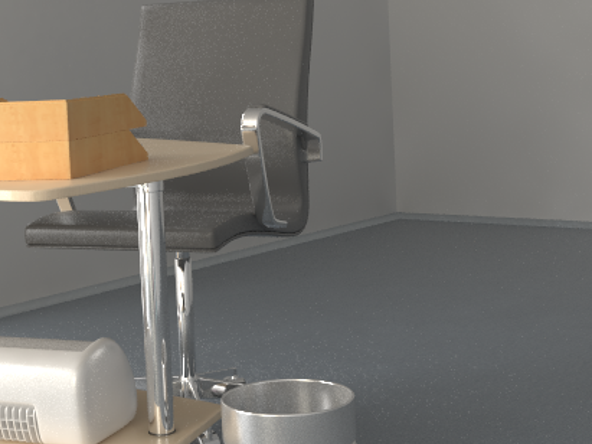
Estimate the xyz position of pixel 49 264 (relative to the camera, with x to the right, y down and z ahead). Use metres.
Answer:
(-0.92, 0.16, 4.78)

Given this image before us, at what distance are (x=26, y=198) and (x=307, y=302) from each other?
2.97m

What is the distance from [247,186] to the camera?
3230 millimetres

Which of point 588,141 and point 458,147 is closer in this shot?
point 588,141

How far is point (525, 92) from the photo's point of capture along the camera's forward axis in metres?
6.25

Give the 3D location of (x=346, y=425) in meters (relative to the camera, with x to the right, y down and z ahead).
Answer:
(0.07, 0.31, 1.97)

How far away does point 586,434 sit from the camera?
3.01 metres

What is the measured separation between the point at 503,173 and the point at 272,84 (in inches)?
133

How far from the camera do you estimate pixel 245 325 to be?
14.1 feet

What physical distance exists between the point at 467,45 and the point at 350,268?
1.66 metres

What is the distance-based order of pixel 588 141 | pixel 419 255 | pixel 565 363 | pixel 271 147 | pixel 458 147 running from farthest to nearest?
pixel 458 147
pixel 588 141
pixel 419 255
pixel 565 363
pixel 271 147

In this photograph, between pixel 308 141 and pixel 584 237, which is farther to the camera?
pixel 584 237

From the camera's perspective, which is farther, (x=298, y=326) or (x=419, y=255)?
(x=419, y=255)

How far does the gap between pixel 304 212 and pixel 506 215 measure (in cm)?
337

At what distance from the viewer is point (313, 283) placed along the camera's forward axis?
16.4 ft

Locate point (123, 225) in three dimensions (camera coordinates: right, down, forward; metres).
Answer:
(-0.38, 0.01, 2.82)

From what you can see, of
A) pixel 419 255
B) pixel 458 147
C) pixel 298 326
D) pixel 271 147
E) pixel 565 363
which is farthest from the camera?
pixel 458 147

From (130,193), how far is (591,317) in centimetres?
189

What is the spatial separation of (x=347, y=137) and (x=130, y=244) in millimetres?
3652

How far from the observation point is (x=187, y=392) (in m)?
3.12

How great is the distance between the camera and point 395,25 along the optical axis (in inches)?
261

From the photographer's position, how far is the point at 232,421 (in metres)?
1.97

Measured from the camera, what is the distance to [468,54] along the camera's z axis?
6.40 meters
